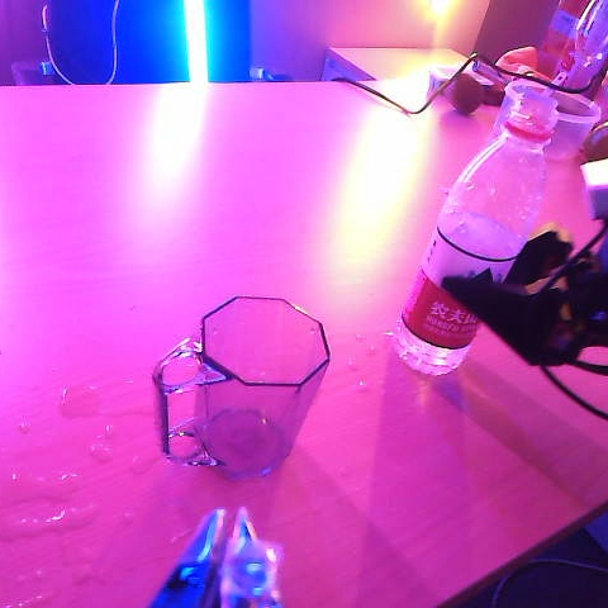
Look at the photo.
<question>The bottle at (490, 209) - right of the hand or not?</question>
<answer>Yep</answer>
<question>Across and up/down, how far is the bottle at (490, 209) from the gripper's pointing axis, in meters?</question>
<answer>0.151 m right, then 0.059 m down</answer>
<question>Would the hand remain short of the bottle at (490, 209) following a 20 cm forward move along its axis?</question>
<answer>Yep</answer>
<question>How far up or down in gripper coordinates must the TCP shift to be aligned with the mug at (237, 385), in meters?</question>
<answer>0.116 m down</answer>
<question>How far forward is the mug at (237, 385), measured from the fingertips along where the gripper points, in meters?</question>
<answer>0.194 m</answer>
